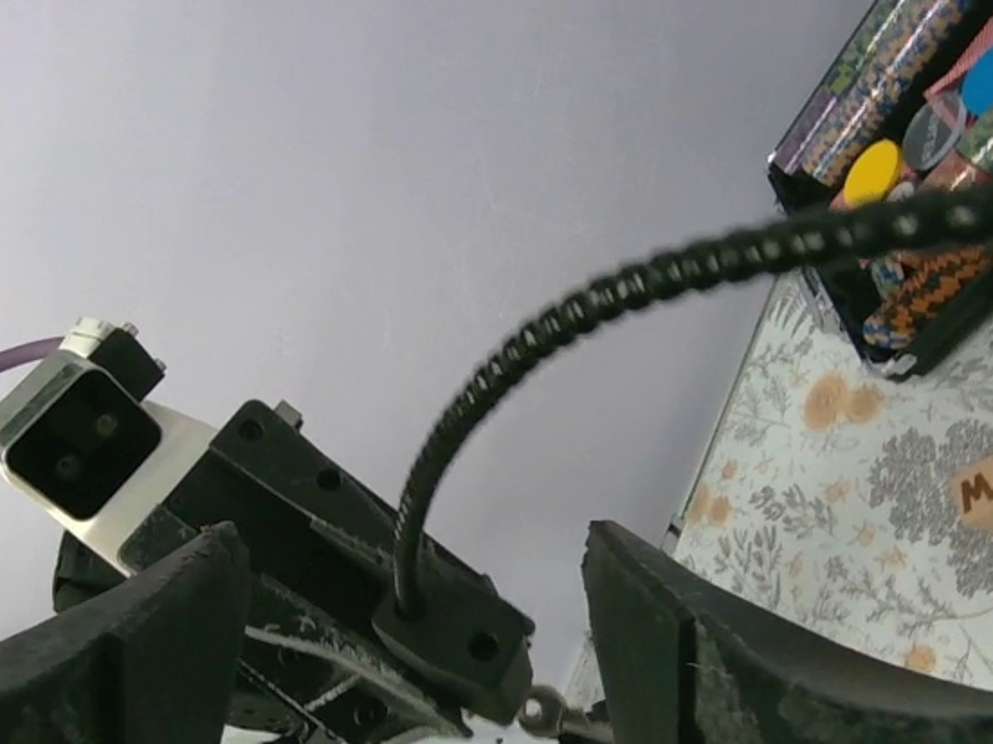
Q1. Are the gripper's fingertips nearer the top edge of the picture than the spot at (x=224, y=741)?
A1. Yes.

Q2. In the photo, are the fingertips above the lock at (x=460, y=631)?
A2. Yes.

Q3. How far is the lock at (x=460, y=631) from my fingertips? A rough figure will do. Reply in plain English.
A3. About 0.04 m straight-line.

